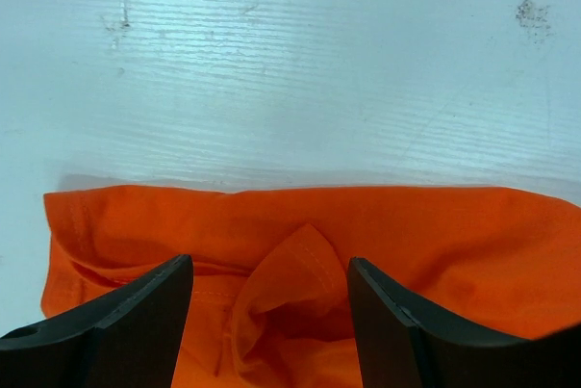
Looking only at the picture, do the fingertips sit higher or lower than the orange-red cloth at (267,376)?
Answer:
higher
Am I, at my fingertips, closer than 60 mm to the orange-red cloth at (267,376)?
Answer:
no
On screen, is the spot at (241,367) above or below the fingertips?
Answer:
below
